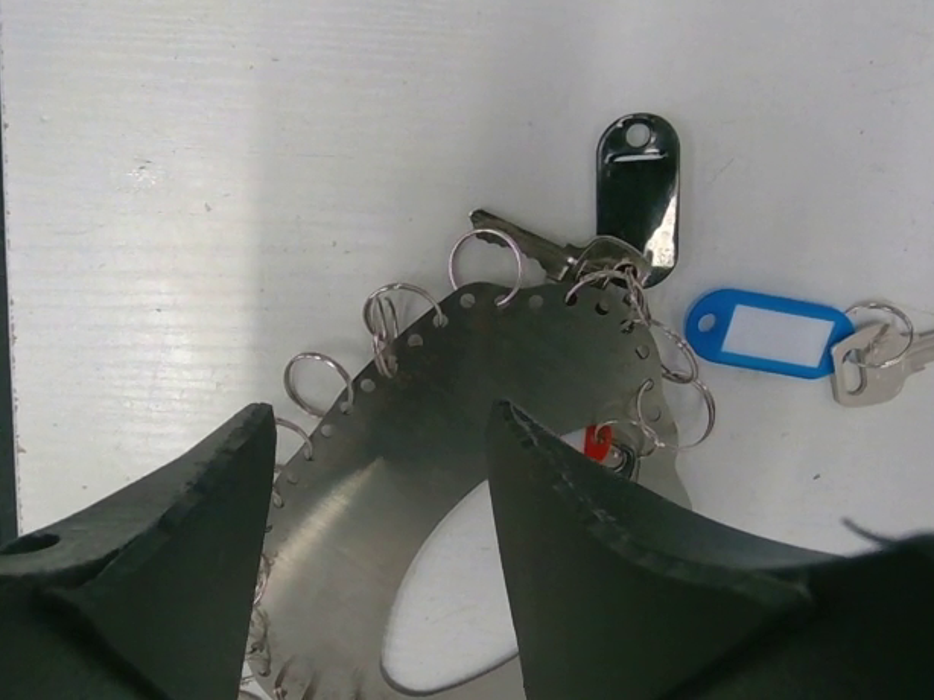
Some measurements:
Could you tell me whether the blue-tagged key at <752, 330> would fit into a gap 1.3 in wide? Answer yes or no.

yes

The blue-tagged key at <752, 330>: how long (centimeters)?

Around 4 cm, longest side.

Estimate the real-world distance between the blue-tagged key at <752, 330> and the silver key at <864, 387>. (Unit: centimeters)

Around 4 cm.

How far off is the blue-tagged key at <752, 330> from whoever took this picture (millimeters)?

191 mm.

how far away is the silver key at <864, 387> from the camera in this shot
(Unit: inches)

Somewhere near 8 in.

